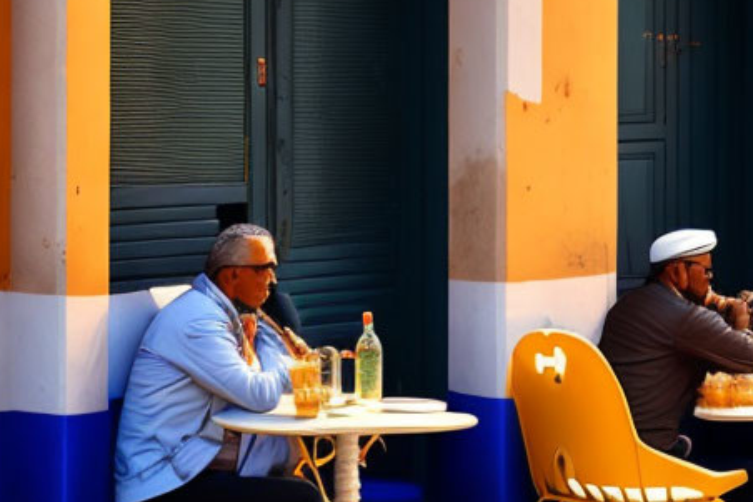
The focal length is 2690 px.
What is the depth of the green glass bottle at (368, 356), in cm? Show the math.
Opposite edges: (368, 310), (368, 401)
Actual span ≈ 32.3 cm
Span in pixels = 401 − 310 = 91 px
Distance from the camera = focal length × actual span ÷ span in pixels = 2690 × 32.3 ÷ 91 = 954.8 cm
